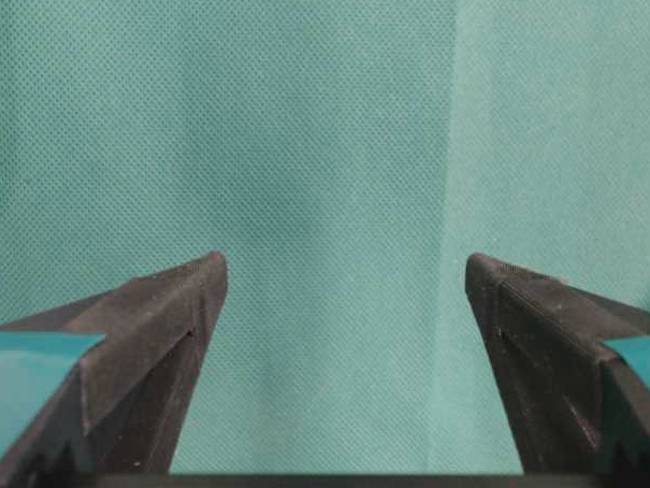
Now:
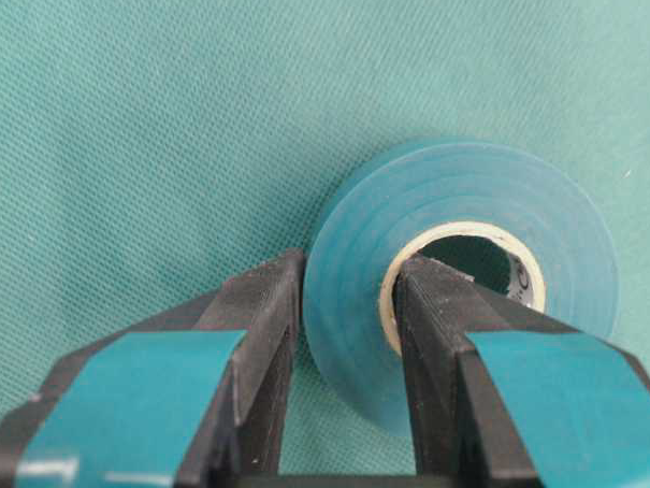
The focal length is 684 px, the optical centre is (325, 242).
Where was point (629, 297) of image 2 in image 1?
out of view
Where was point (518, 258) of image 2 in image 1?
moved
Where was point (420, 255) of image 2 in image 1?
moved
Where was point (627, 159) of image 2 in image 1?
out of view
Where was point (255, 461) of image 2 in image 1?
on the gripper
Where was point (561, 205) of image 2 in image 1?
out of view
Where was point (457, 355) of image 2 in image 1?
on the gripper
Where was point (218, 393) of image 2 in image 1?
on the gripper
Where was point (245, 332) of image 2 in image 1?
on the gripper
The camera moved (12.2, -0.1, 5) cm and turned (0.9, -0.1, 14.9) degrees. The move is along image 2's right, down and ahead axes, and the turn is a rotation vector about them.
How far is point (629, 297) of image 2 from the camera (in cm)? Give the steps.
Same point in image 1: out of view, so can't triangulate
Depth ≈ 17.9 cm
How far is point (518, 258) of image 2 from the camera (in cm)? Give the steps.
Same point in image 1: it moved, so can't triangulate
Depth ≈ 14.6 cm
